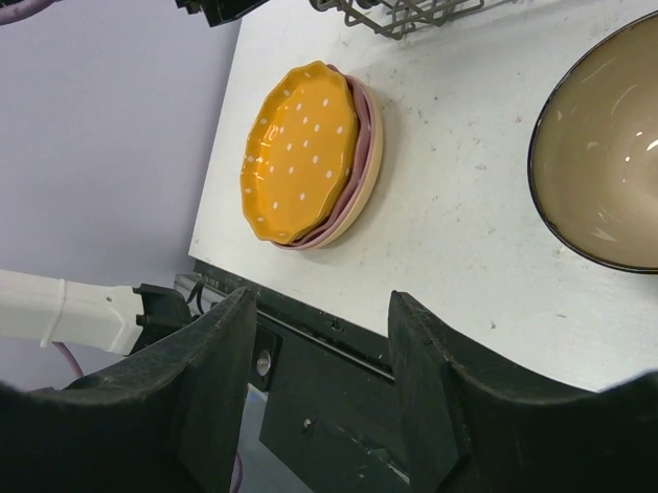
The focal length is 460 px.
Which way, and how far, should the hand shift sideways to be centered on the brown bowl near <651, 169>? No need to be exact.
Right: 19 cm
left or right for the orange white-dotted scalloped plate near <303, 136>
Left
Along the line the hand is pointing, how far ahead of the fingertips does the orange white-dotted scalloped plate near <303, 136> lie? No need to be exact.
32 cm
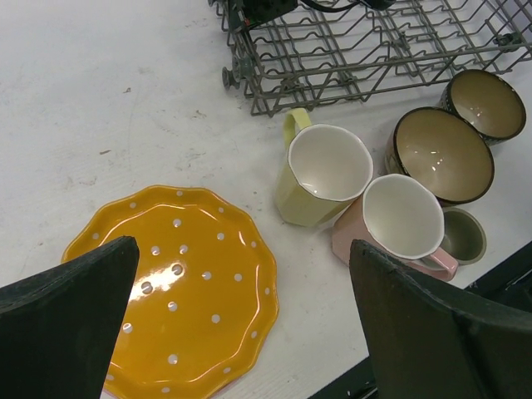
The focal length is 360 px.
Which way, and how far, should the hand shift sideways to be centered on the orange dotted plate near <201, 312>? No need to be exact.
Left: 4 cm
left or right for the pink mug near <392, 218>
Right
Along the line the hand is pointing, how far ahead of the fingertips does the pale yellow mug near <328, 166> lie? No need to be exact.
18 cm
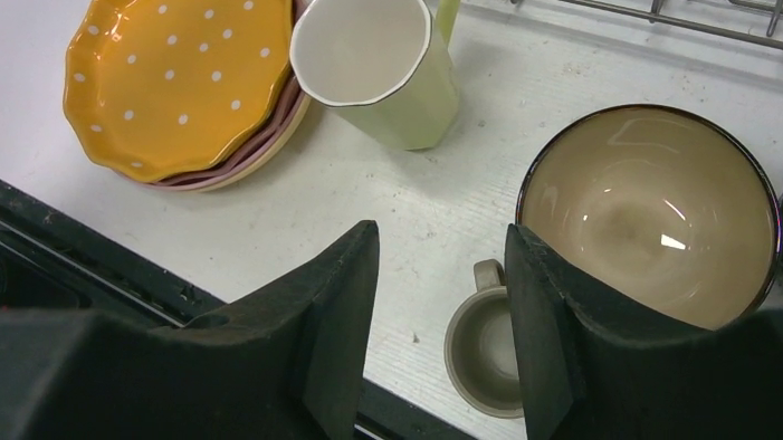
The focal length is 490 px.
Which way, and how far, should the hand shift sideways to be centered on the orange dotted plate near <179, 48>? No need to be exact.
Left: 21 cm
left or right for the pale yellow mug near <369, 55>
Left
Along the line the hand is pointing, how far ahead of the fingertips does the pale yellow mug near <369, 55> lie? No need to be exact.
17 cm
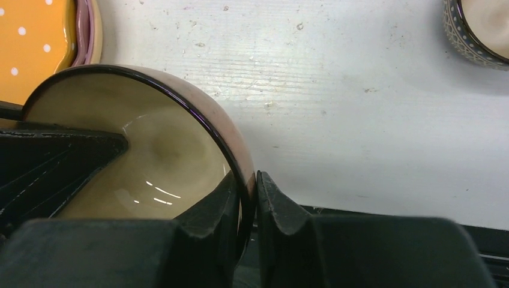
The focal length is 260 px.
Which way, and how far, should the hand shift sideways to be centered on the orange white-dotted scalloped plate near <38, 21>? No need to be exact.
Left: 21 cm
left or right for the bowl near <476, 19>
Right
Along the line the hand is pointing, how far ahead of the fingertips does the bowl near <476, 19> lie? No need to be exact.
14 cm
